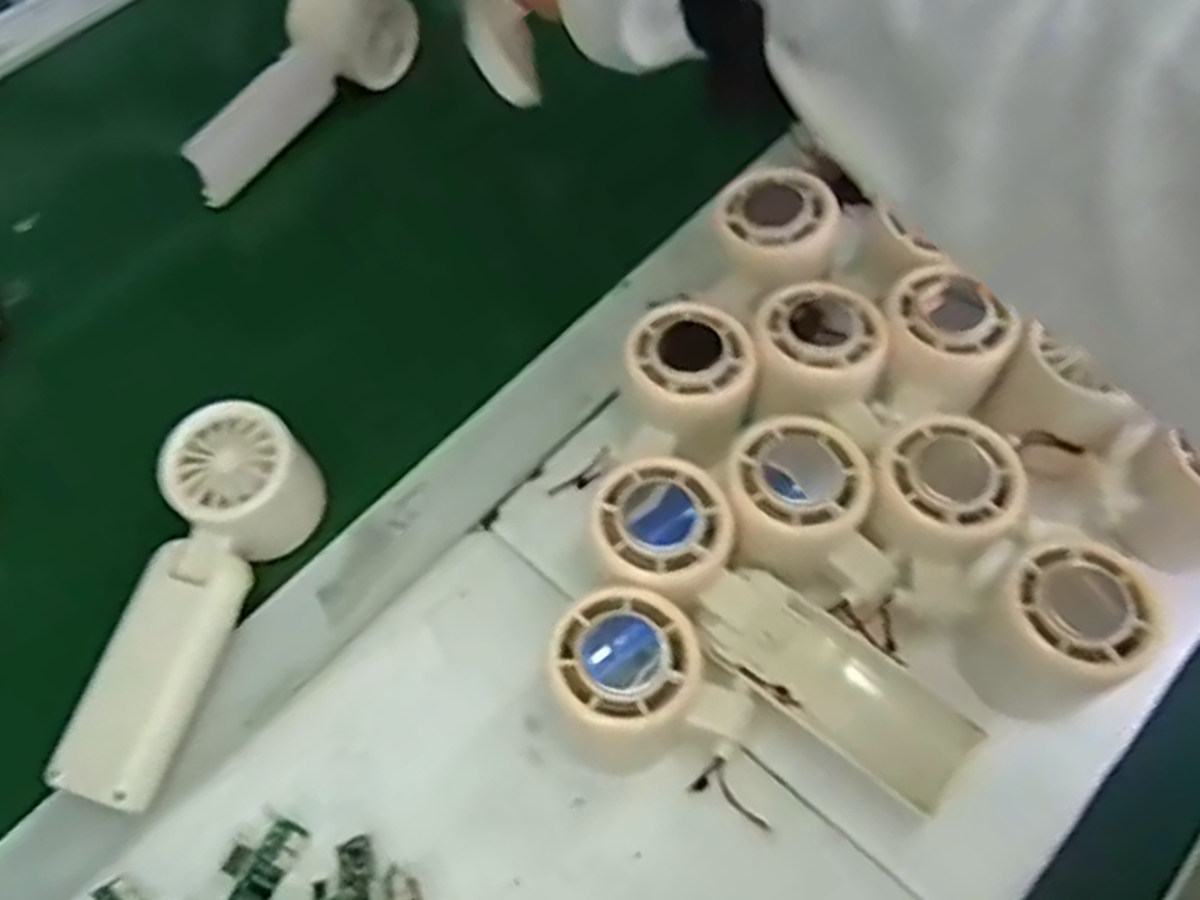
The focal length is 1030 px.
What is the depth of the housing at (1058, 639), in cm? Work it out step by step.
Edge pixels: (963, 674), (1143, 578)
Physical size ~ 7.8 cm
Size in pixels = sqrt((1143 - 963)**2 + (674 - 578)**2) = 204 px
Distance = focal length * physical size / size in pixels = 1030 * 7.8 / 204 = 39.4 cm
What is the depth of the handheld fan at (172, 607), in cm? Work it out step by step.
Edge pixels: (268, 408), (125, 810)
Physical size ~ 17.3 cm
Size in pixels = sqrt((268 - 125)**2 + (810 - 408)**2) = 427 px
Distance = focal length * physical size / size in pixels = 1030 * 17.3 / 427 = 41.7 cm
